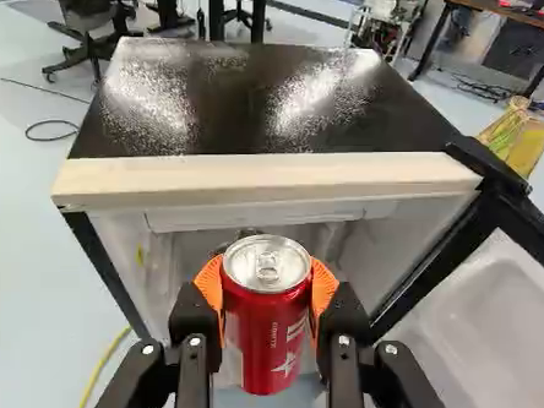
am i right that the fridge at x=268, y=177 is further from camera than the surface at x=164, y=279
=> No.
How far off is the surface at x=200, y=79 from whoever took this picture? Roughly is fine. Reply in plain English.
=> Close to 43 cm.
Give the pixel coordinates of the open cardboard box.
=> I don't see the open cardboard box anywhere in the frame.
Point to the red can.
=> x=266, y=343
